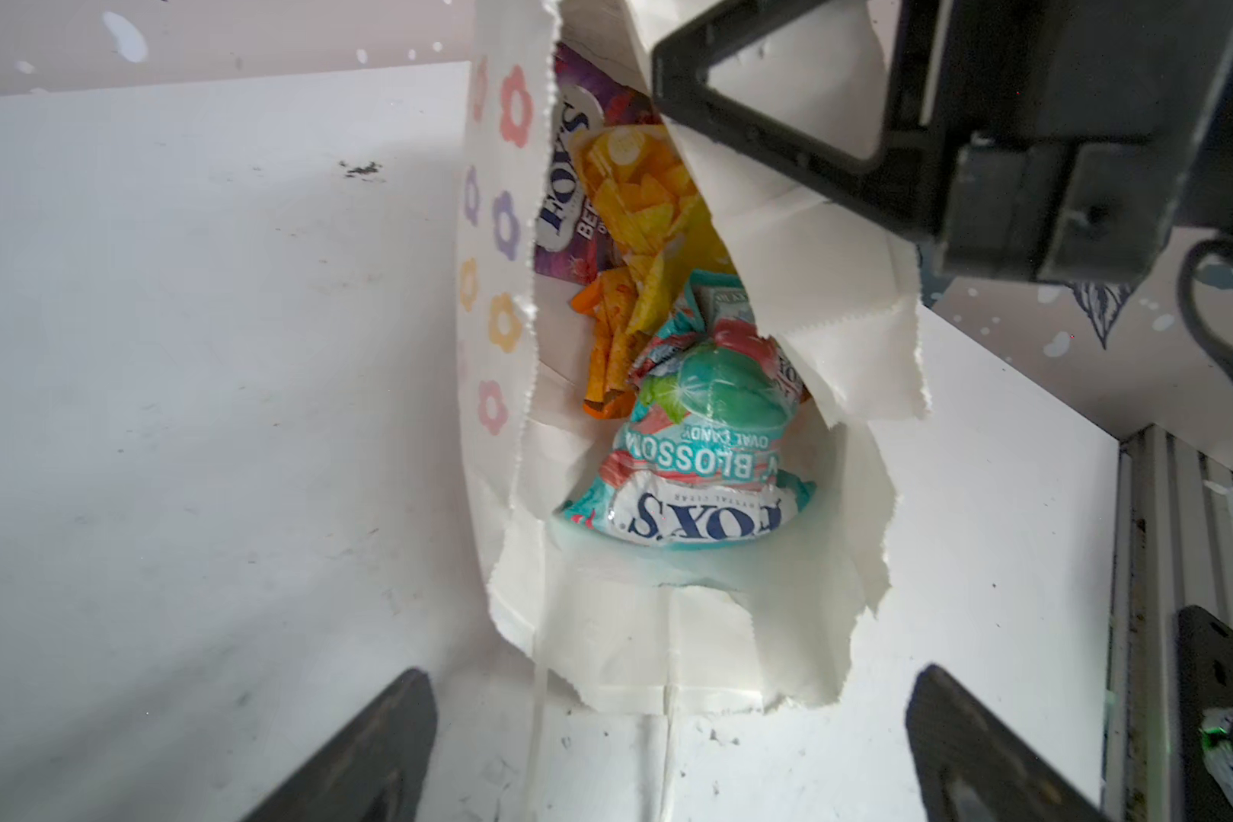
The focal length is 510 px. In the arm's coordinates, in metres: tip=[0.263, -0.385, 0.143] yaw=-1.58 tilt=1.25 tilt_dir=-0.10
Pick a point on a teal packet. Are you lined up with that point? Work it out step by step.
Teal packet: pixel (692, 441)
Spot straight below the gripper: (563, 813)
Error right in the picture ≈ 0.032 m
Error up in the picture ≈ 0.115 m
Picture right, in the arm's axes = (cos(yaw), sin(yaw)) = (cos(-1.58), sin(-1.58)) = (-0.009, -1.000)
Picture up, in the arm's axes = (-sin(yaw), cos(yaw)) = (1.000, -0.009)
Move = error right × picture right + error up × picture up = 0.032 × (-0.009, -1.000) + 0.115 × (1.000, -0.009) = (0.115, -0.033) m
New position = tip + move = (0.263, -0.385) + (0.115, -0.033) = (0.378, -0.418) m
Length of the move = √(0.115² + (-0.033)²) = 0.120 m
Lined up (within 0.02 m)? 0.120 ≥ 0.02, so no
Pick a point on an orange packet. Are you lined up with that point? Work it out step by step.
Orange packet: pixel (599, 356)
Spot straight below the gripper: (563, 813)
Error right in the picture ≈ -0.010 m (as if seen from straight overhead; perspective puts the point's pixel right of the landing spot)
Error up in the picture ≈ 0.191 m
Picture right, in the arm's axes = (cos(yaw), sin(yaw)) = (cos(-1.58), sin(-1.58)) = (-0.009, -1.000)
Picture up, in the arm's axes = (-sin(yaw), cos(yaw)) = (1.000, -0.009)
Move = error right × picture right + error up × picture up = -0.010 × (-0.009, -1.000) + 0.191 × (1.000, -0.009) = (0.191, 0.008) m
New position = tip + move = (0.263, -0.385) + (0.191, 0.008) = (0.454, -0.377) m
Length of the move = √(0.191² + 0.008²) = 0.191 m
Lined up (within 0.02 m)? 0.191 ≥ 0.02, so no
